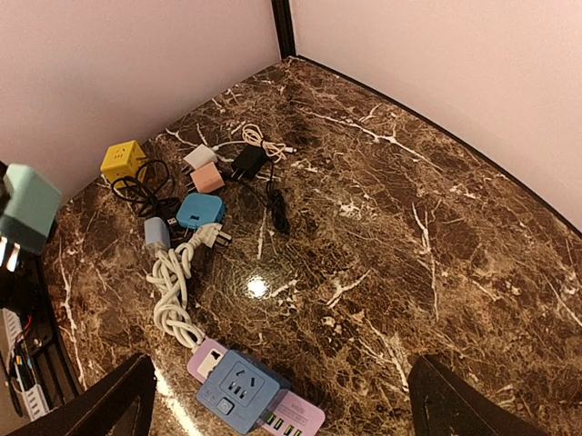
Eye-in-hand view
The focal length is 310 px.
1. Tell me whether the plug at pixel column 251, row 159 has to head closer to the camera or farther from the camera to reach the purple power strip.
Closer
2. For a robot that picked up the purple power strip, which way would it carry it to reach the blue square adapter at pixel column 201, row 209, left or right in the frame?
Left
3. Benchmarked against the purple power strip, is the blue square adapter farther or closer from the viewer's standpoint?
Farther
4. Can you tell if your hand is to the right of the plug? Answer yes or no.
Yes
